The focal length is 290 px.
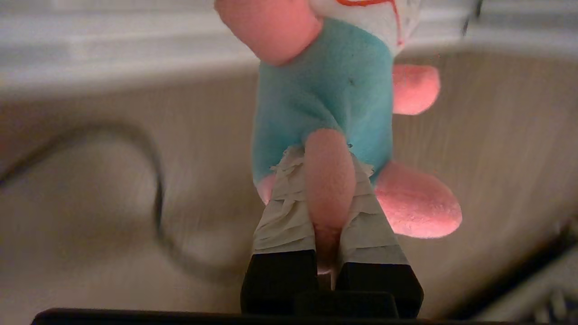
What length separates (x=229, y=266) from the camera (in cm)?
59.5

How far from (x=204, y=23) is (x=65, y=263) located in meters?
0.401

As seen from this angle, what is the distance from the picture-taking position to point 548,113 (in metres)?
1.080

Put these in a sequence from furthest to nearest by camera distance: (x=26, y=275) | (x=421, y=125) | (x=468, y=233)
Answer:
1. (x=468, y=233)
2. (x=421, y=125)
3. (x=26, y=275)

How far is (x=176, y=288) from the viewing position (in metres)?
0.549

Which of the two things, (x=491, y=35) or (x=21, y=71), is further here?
(x=491, y=35)

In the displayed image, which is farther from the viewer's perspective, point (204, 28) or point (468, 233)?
point (468, 233)

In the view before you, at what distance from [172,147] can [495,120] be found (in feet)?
3.145

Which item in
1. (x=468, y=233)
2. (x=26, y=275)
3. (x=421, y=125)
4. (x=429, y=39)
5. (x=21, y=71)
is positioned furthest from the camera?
(x=468, y=233)

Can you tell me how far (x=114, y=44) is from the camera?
31.1cm

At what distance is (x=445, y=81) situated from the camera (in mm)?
717

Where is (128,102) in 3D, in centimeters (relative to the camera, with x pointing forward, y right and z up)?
(40.0, -21.9, 8.7)

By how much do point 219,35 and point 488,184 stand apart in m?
1.080

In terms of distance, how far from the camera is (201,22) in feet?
1.130

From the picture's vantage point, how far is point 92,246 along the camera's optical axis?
0.443 meters

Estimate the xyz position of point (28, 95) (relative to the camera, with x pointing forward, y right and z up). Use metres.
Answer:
(0.346, -0.308, 0.084)

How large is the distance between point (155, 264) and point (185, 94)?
29.6cm

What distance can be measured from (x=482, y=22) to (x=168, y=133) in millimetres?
568

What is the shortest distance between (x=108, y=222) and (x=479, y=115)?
0.966 m

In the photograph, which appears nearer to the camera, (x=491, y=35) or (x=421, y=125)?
(x=491, y=35)

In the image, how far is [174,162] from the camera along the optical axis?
46.2 centimetres

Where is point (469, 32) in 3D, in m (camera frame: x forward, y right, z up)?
(0.532, 0.329, 0.242)

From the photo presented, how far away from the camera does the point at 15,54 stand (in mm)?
277
